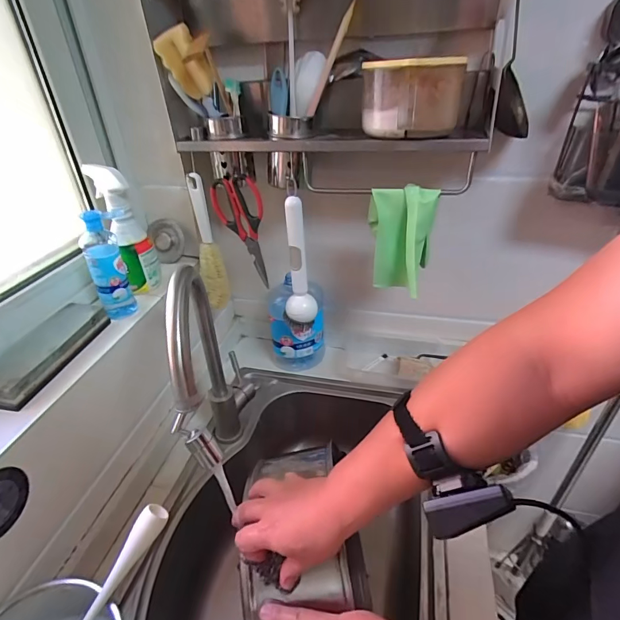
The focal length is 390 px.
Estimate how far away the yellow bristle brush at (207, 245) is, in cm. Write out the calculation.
Edge pixels: (187, 174), (223, 309)
True size across the view ≈ 25.7 cm
Apparent size = √((223 − 187)² + (309 − 174)²) = 140 px
Distance = focal length × true size ÷ apparent size = 390 × 25.7 ÷ 140 = 71.6 cm
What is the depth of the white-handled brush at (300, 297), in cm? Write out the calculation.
Edge pixels: (296, 195), (298, 323)
True size across the view ≈ 22.2 cm
Apparent size = √((298 − 296)² + (323 − 195)²) = 128 px
Distance = focal length × true size ÷ apparent size = 390 × 22.2 ÷ 128 = 67.6 cm
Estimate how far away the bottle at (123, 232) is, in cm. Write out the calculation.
Edge pixels: (99, 165), (152, 289)
True size across the view ≈ 22.6 cm
Apparent size = √((152 − 99)² + (289 − 165)²) = 135 px
Distance = focal length × true size ÷ apparent size = 390 × 22.6 ÷ 135 = 65.3 cm
